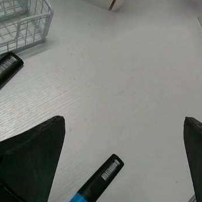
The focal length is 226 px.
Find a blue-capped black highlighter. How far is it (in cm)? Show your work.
Location: (92, 190)
Edge pixels: (84, 183), (100, 196)
Size in pixels = √((100 − 84)² + (196 − 183)²) = 21 px
Physical size ≈ 2.6 cm
Distance from the camera = focal length × physical size ÷ size in pixels = 226 × 2.6 ÷ 21 = 28.0 cm
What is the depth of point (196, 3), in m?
0.544
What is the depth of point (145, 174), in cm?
35.2
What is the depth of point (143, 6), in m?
0.465
